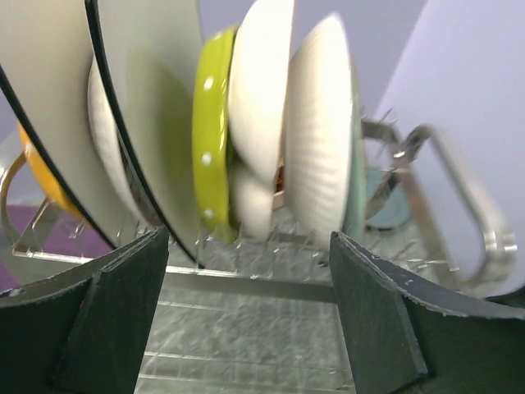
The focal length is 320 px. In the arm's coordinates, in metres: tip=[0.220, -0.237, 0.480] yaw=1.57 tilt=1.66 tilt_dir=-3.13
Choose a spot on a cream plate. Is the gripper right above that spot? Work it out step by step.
Cream plate: at (317, 155)
Going straight down, the gripper lands: below the image
Error right in the image ≈ 0.045 m
Error up in the image ≈ 0.080 m
Image right, in the arm's axes = (cos(yaw), sin(yaw)) = (cos(1.57), sin(1.57)) = (0.001, 1.000)
Image up, in the arm's axes = (-sin(yaw), cos(yaw)) = (-1.000, 0.001)
Move = error right × image right + error up × image up = 0.045 × (0.001, 1.000) + 0.080 × (-1.000, 0.001) = (-0.080, 0.045) m
Goal = tip + move = (0.220, -0.237) + (-0.080, 0.045) = (0.140, -0.192) m
Distance to move = √((-0.080)² + 0.045²) = 0.092 m
Lined up (within 0.02 m)? 0.092 ≥ 0.02, so no
